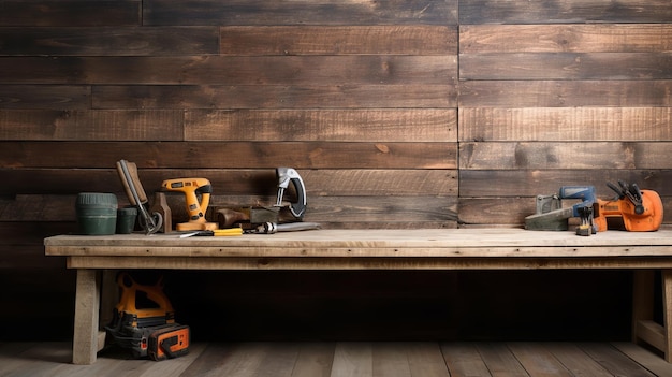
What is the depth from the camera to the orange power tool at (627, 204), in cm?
306.6
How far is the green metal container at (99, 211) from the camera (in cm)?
290.6
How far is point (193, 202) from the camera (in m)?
3.12
